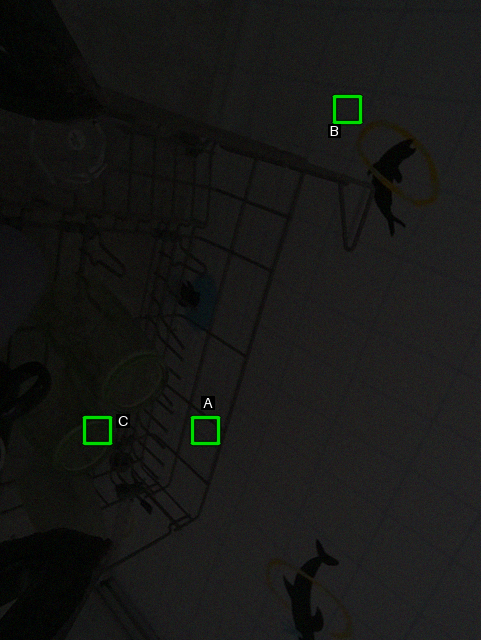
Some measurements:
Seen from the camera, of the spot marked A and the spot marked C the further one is the spot marked A.
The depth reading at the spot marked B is 454 mm.
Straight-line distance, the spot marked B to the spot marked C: 423 mm.
